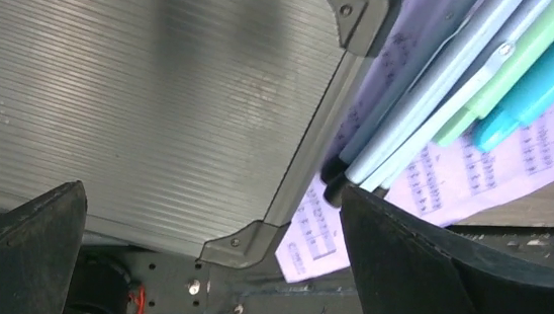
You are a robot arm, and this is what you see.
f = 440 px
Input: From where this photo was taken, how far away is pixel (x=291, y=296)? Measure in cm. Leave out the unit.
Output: 42.4
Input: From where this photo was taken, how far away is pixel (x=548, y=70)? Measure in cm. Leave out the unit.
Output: 36.2
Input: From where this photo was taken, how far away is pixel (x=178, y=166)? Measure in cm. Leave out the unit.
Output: 24.2
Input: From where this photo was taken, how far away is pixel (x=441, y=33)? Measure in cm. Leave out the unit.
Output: 31.6
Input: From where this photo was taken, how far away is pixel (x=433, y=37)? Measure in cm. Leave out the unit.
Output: 32.0
